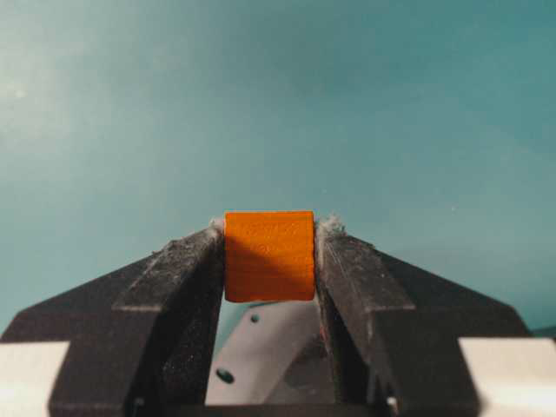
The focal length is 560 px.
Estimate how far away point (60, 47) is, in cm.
36.8
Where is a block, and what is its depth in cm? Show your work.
Position in the image: (269, 243)
Edges: (268, 212), (270, 300)
Span in pixels = sqrt((270 - 268)**2 + (300 - 212)**2) = 88 px
Actual span ~ 2.4 cm
Distance from the camera = focal length * actual span / span in pixels = 560 * 2.4 / 88 = 15.3 cm
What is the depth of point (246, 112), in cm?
35.4
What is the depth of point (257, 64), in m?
0.355
